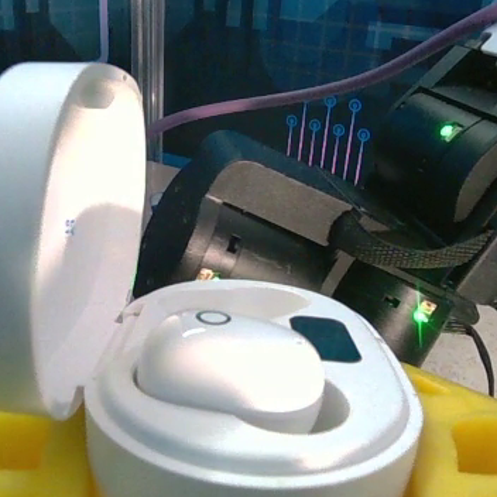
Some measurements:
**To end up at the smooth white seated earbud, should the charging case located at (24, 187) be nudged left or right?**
Right

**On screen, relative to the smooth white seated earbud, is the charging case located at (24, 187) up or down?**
Up

